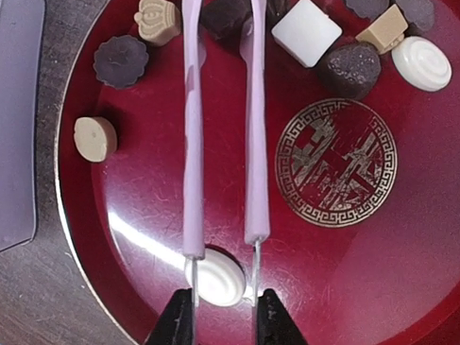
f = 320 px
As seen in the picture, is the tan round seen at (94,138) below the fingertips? No.
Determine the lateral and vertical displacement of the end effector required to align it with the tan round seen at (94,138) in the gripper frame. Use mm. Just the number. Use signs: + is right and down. (-68, -19)
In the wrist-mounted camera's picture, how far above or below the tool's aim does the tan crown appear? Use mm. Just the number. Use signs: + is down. -76
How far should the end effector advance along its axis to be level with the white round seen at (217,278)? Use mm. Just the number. 50
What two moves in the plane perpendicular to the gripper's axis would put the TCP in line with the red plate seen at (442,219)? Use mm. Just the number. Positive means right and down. (133, 25)
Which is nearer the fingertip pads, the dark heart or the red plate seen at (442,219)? dark heart
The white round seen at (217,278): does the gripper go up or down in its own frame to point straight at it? down
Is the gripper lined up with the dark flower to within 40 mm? No.
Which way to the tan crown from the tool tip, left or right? left
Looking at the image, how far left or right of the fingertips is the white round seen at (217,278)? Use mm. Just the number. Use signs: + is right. -3
